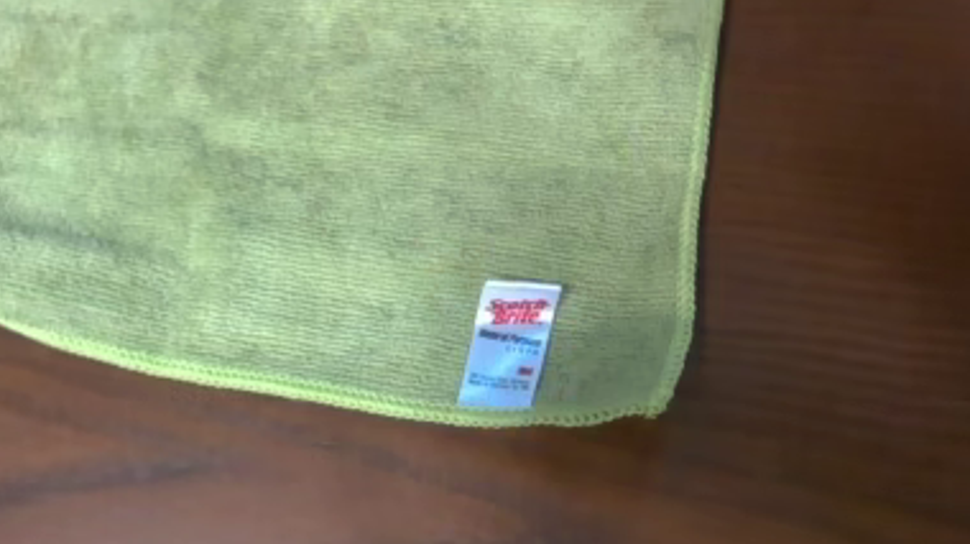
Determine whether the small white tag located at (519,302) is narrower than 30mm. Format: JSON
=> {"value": true}
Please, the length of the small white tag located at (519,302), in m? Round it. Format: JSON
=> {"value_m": 0.04}
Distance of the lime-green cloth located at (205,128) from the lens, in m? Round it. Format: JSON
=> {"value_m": 0.25}
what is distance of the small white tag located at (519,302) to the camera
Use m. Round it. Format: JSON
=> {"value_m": 0.23}
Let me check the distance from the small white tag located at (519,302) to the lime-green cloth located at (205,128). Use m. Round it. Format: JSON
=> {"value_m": 0.11}
